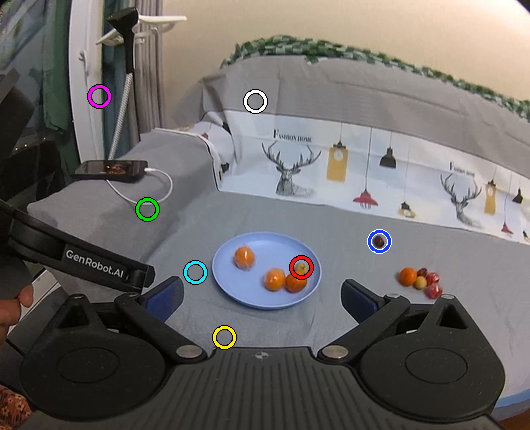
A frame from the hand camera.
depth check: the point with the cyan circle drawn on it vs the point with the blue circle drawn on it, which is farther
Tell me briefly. The point with the blue circle drawn on it is further.
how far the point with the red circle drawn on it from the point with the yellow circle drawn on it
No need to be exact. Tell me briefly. That's roughly 0.19 m.
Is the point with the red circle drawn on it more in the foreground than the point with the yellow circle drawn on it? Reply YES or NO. NO.
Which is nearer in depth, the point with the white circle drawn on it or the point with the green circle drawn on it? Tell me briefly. Pretty sure it's the point with the green circle drawn on it.
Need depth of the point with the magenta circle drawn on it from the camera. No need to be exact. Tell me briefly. Approximately 0.81 m.
